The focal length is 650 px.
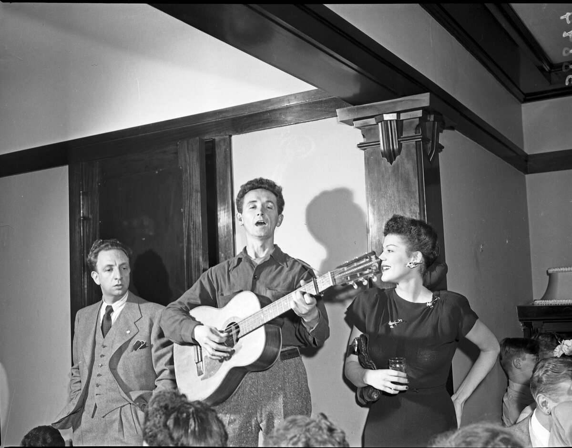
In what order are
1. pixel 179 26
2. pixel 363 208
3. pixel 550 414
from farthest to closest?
pixel 179 26 > pixel 363 208 > pixel 550 414

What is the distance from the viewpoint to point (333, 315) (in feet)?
9.04

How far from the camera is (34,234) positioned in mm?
3262

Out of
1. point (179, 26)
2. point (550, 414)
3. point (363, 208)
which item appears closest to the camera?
point (550, 414)

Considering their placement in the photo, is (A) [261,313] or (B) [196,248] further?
(B) [196,248]

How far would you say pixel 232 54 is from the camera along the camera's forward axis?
3090 mm

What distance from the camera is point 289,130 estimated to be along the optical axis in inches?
114

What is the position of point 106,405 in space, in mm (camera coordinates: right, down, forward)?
(-800, 808, 2910)

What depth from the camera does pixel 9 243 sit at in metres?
3.30

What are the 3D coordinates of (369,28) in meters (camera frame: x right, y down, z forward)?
(0.30, -0.72, 2.39)

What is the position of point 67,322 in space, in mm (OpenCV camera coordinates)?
(-1057, 478, 3172)

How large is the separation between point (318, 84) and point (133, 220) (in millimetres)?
1188

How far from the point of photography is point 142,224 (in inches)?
121

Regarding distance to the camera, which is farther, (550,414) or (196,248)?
(196,248)

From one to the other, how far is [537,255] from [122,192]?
92.1 inches

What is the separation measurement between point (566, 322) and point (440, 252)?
133cm

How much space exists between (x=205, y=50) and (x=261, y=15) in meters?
1.33

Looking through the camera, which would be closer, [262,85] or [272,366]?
[272,366]

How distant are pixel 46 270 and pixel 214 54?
1341mm

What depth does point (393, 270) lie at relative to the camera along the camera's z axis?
2.52 m

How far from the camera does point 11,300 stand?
3270 millimetres

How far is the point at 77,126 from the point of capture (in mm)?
3281

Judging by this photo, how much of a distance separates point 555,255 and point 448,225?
3.82 feet
